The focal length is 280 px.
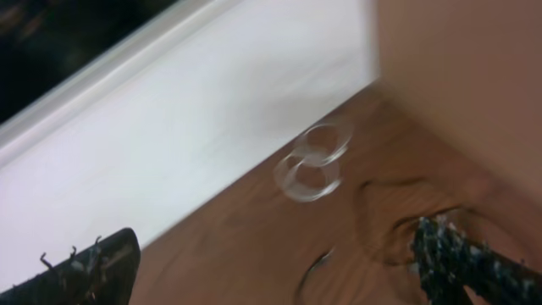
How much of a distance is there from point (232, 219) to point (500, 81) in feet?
1.757

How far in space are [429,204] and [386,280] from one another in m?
0.161

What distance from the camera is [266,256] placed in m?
0.559

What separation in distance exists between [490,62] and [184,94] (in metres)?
0.450

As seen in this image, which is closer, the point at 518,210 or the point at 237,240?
the point at 518,210

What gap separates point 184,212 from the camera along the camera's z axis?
65.8cm

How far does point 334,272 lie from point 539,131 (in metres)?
0.374

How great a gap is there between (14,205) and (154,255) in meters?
0.299

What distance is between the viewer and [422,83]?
0.513 metres

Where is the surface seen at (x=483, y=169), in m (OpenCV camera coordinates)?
(0.400, 0.034, 0.505)

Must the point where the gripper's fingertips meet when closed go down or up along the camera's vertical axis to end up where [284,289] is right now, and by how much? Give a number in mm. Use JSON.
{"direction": "down", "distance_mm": 225}

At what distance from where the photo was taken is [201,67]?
440 mm

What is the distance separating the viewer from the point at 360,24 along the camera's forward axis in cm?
54.6

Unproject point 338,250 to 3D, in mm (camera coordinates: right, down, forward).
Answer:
(132, 188, 520)

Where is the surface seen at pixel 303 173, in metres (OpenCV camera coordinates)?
(0.080, 0.050, 0.627)

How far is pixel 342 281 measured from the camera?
49.0 centimetres

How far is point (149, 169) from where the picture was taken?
0.519 meters

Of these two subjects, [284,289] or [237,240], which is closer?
[284,289]

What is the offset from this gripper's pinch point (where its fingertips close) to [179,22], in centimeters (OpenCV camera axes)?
(-12.4, -21.6, 28.9)

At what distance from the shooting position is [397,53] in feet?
1.705

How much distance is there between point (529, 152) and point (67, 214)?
76.4 cm

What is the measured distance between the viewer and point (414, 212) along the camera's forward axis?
20.04 inches

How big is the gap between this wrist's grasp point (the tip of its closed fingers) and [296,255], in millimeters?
479

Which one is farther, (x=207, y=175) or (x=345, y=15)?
(x=207, y=175)

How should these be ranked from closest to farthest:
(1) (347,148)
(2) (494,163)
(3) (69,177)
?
1. (3) (69,177)
2. (2) (494,163)
3. (1) (347,148)

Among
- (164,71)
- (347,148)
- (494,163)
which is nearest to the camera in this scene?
(164,71)

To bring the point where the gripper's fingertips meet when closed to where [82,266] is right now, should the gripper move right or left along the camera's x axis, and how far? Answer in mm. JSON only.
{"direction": "left", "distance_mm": 48}
